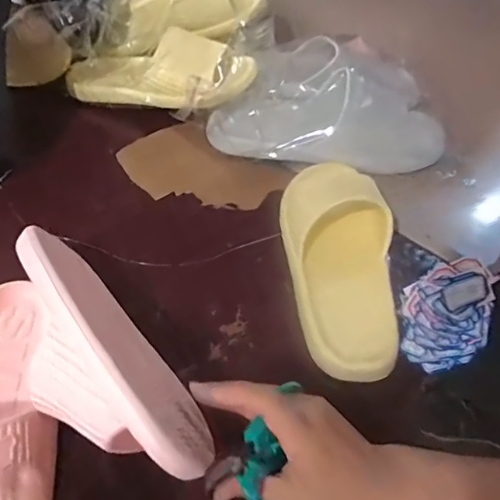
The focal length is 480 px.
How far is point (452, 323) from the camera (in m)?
0.377
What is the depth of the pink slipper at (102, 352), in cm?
37.7
